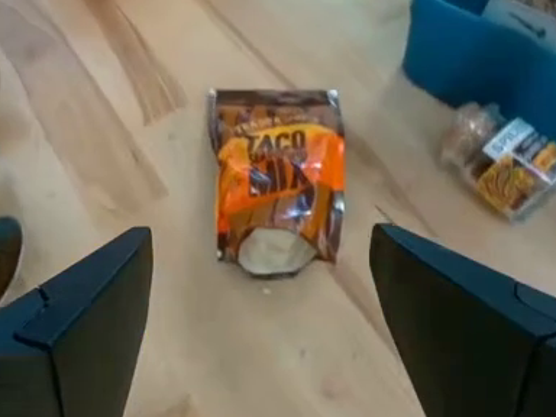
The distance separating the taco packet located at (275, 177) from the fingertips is 5.2 inches.
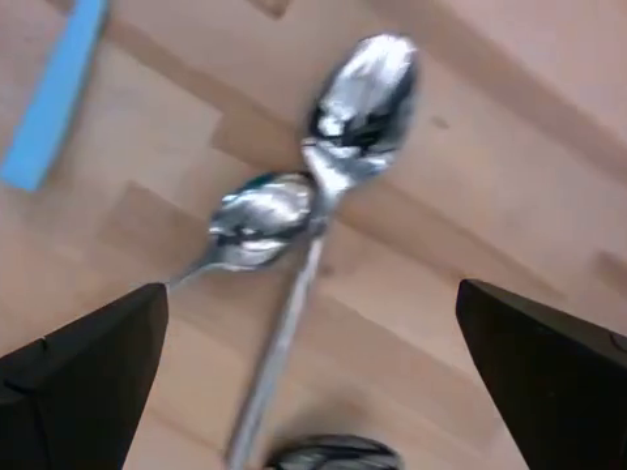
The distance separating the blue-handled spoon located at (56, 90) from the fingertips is 5.2 inches.
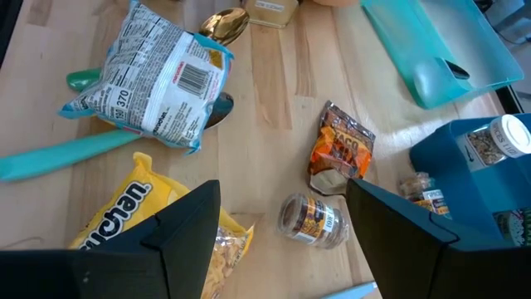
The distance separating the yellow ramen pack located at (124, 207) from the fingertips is 5.2 inches.
